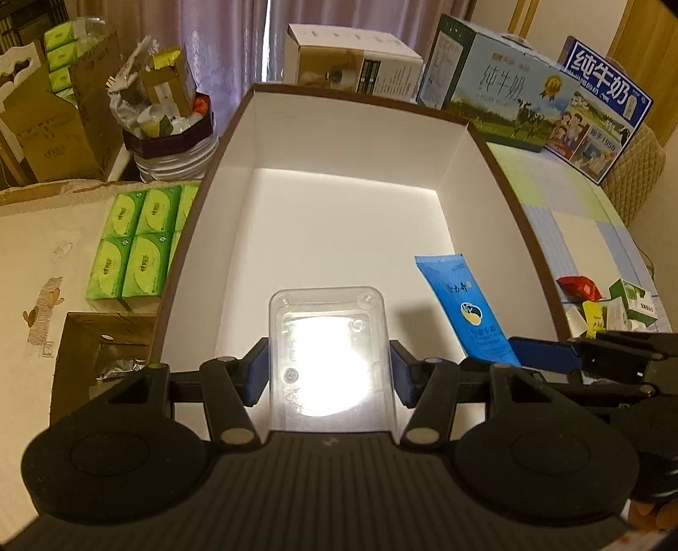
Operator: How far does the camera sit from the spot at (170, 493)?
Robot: 0.040 metres
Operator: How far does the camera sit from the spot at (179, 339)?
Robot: 0.155 metres
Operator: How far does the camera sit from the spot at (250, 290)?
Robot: 0.274 metres
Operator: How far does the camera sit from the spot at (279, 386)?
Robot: 0.114 metres
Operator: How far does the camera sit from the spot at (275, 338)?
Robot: 0.125 metres
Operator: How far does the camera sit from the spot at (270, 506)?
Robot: 0.042 metres
